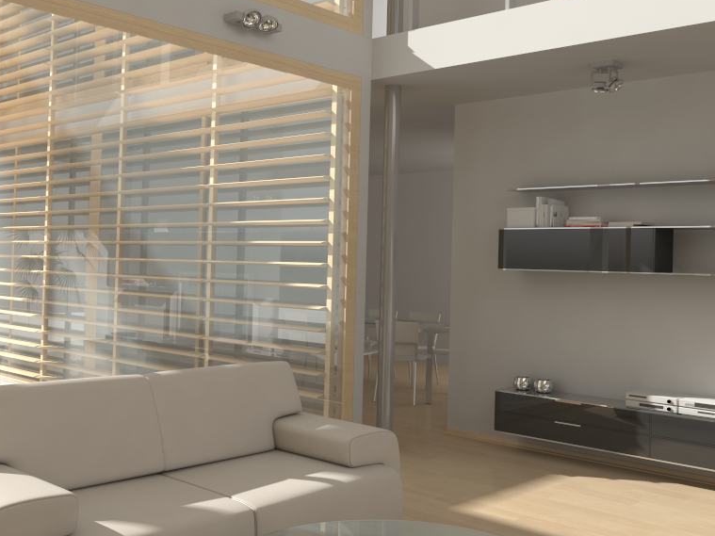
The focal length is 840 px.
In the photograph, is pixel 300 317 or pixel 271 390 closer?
pixel 271 390

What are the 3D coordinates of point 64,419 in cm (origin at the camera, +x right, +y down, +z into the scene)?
(-119, 61, 342)

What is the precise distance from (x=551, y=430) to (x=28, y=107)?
397 cm

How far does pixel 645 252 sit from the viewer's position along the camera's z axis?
17.8 feet

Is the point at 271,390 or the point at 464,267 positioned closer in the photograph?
the point at 271,390

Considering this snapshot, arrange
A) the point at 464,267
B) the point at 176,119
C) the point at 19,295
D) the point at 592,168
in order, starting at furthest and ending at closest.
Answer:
the point at 464,267
the point at 592,168
the point at 176,119
the point at 19,295

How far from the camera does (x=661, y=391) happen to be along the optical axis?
5659 millimetres

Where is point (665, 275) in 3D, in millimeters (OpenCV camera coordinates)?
(2092, 51, 5648)

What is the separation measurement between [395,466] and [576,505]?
1.40 meters

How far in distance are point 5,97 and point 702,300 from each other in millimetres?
4354

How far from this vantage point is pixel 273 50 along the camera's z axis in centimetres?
533

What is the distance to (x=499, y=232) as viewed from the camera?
244 inches

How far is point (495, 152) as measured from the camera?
21.6ft

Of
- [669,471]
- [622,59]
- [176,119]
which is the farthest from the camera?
[669,471]

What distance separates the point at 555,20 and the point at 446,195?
664 cm

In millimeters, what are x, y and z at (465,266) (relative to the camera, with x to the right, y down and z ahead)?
(879, -16, 6767)

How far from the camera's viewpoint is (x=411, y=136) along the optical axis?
8586mm

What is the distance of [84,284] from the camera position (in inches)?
174

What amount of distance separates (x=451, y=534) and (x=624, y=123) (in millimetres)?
3726

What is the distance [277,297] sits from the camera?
541 cm

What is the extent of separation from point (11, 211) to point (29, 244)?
185 mm

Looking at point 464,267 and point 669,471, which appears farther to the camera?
point 464,267

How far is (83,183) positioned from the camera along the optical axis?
439cm
